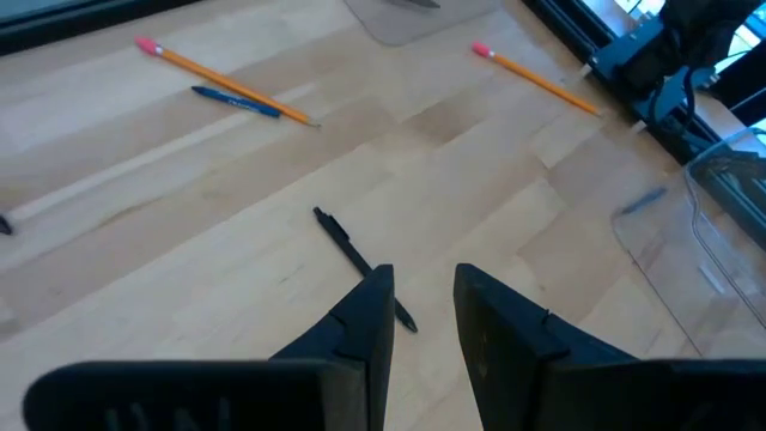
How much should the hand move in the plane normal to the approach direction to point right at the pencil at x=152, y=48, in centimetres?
left 24.7 centimetres, up 8.5 centimetres
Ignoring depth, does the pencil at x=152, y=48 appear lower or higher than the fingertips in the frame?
higher
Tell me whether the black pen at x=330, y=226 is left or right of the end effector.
left
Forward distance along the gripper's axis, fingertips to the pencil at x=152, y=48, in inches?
12.8 inches
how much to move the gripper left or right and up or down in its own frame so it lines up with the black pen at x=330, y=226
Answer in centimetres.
left 6.3 centimetres, down 7.5 centimetres
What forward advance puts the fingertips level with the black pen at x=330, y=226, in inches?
9.5 inches
